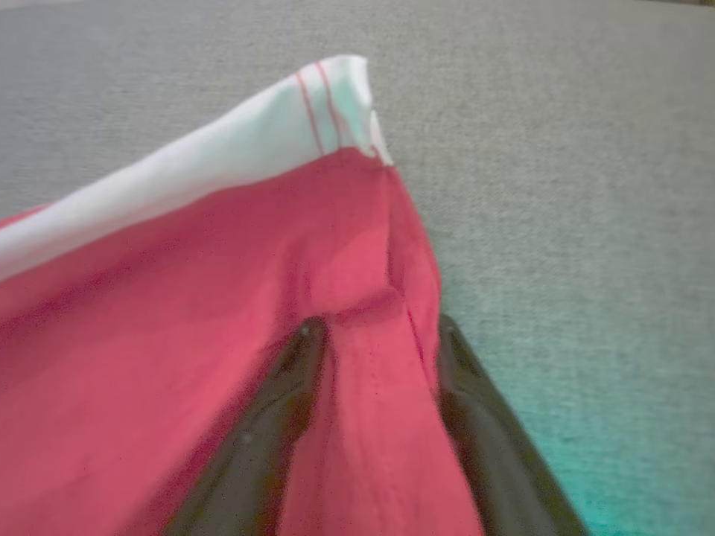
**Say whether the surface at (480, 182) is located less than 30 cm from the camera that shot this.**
yes

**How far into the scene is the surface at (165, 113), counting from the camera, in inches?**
5.2

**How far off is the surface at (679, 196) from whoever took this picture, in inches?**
4.0

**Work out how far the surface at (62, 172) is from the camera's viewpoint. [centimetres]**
12.5

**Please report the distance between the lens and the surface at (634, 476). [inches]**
2.9

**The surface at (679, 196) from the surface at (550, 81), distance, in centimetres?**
5.5

